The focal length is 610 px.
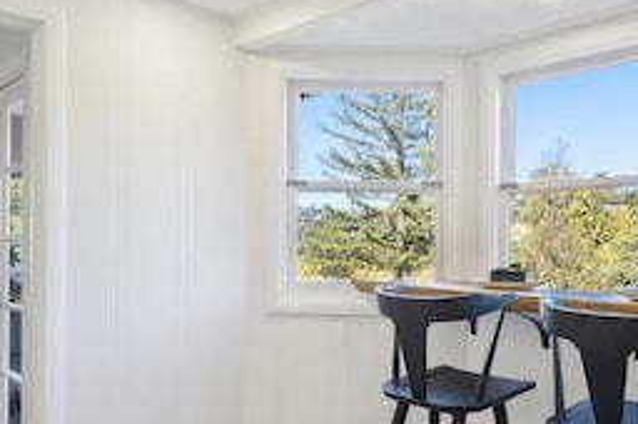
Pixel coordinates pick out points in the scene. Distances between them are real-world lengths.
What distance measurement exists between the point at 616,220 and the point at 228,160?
5.80 ft

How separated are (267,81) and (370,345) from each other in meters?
1.35

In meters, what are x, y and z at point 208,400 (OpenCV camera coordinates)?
(-0.49, 0.87, 2.88)

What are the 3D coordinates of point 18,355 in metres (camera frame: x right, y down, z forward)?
(-1.38, 0.69, 3.08)

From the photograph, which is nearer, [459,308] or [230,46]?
[459,308]

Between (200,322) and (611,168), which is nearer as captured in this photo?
(611,168)

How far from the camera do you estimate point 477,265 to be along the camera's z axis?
2801 mm

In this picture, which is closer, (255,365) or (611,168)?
(611,168)

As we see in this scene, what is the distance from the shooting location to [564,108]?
2.60m

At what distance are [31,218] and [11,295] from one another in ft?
2.50

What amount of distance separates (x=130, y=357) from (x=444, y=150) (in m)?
1.67

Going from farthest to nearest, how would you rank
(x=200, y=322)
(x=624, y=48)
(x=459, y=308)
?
(x=200, y=322) > (x=624, y=48) > (x=459, y=308)

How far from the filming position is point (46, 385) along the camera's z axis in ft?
8.14

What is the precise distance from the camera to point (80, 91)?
103 inches

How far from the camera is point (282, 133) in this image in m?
3.03

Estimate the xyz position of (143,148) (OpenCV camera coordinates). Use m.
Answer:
(-0.72, -0.26, 2.74)

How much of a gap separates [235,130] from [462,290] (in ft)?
4.36

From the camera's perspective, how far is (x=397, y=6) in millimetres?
2406

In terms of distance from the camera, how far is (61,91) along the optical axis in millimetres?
2553

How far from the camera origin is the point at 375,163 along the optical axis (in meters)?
3.02

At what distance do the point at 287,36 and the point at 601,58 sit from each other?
4.49 feet

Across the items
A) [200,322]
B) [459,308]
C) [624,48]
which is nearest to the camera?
[459,308]

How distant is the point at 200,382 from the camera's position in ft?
9.37
